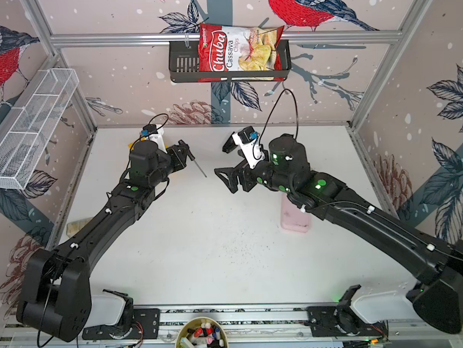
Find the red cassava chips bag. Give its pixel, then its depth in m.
(242, 48), 0.885 m
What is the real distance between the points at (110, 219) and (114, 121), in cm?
81.0
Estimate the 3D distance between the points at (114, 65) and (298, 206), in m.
0.851
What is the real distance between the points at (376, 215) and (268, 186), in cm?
21.9
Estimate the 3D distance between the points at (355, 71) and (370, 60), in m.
0.059
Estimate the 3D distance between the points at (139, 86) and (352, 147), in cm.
92.8
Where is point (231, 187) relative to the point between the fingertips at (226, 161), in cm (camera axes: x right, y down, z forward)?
0.6, 5.7, -8.5
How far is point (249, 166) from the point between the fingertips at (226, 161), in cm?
10.7
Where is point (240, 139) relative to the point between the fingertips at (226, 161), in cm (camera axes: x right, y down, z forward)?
2.4, -5.4, -9.8
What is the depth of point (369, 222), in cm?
47.8
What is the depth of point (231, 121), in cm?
125.7
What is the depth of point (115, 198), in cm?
59.4
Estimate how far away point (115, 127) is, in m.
1.269
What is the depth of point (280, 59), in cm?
92.9
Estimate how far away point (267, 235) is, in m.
0.912
